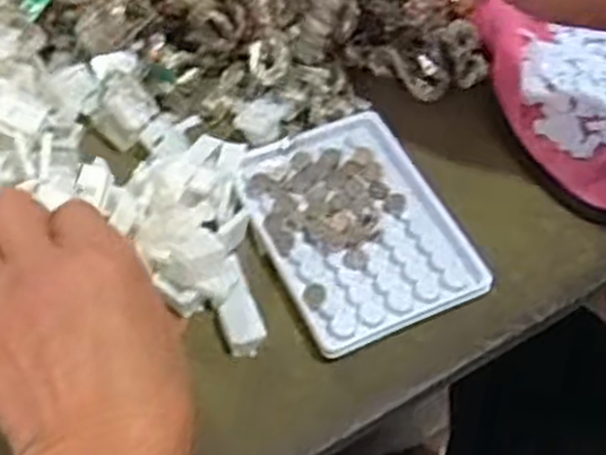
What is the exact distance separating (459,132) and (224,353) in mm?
192

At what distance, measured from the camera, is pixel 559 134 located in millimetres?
494

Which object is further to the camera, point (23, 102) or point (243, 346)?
point (23, 102)

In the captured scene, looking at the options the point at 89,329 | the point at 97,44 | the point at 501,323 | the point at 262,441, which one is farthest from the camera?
the point at 97,44

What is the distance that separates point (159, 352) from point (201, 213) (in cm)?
13.0

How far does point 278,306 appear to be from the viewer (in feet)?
1.414

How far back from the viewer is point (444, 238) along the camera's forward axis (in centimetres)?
44.4

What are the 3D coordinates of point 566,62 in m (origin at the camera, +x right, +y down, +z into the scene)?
(0.160, -0.099, 0.515)

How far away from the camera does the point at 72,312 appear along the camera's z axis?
1.040 feet

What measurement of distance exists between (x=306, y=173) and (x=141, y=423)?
0.193 meters

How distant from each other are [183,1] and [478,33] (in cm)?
17.9

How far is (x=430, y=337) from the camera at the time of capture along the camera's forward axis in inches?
16.72

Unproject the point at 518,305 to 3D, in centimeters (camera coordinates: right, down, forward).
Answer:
(11.0, 4.0, 43.5)

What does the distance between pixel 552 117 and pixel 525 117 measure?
0.62 inches

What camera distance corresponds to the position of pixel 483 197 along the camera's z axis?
47.1cm

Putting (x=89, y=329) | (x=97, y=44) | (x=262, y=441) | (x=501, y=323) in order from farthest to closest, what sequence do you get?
(x=97, y=44) > (x=501, y=323) > (x=262, y=441) > (x=89, y=329)

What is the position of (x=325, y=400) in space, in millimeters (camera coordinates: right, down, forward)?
(10, 81, 404)

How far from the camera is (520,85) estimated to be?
51.3 centimetres

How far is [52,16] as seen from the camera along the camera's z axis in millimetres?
513

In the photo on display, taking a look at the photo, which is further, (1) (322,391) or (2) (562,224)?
(2) (562,224)

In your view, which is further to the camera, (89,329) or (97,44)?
(97,44)

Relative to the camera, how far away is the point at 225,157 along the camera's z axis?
1.532 feet

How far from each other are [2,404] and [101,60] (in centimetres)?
23.9
